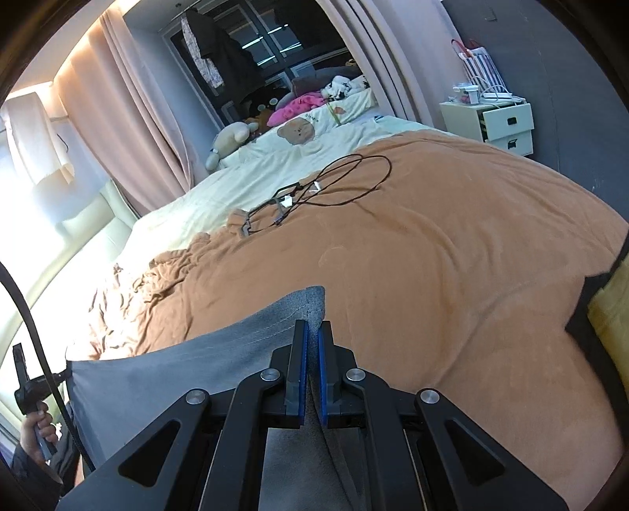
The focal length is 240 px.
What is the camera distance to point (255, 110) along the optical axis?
159.8 cm

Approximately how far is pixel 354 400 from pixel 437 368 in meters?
0.124

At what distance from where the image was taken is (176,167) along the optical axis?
1.273m

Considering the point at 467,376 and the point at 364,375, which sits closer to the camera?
the point at 364,375

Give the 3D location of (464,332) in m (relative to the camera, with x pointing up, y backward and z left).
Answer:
(-0.054, -0.167, -0.118)

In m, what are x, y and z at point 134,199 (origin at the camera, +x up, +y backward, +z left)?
(0.450, -1.380, 1.238)

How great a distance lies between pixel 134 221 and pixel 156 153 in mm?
528

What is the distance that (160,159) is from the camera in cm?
125.2

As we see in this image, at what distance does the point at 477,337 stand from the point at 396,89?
1.476 m

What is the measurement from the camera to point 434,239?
0.250 meters

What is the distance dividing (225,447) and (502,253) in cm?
26.1

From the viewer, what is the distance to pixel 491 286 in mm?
180

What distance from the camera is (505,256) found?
19.2 cm

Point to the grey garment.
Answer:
(177, 366)

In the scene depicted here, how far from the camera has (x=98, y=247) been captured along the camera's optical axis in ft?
3.934

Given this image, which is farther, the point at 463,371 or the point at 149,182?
the point at 149,182

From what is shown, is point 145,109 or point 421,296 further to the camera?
point 145,109

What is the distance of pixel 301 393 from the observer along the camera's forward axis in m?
0.074
